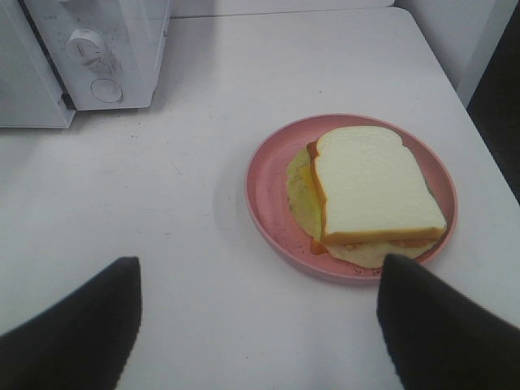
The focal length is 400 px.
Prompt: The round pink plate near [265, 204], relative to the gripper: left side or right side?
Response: Right

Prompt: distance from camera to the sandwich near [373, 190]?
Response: 37.4 centimetres

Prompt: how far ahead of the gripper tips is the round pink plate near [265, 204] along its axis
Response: 28.7 centimetres

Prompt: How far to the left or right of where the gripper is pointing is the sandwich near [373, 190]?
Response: Right by 11.0 centimetres

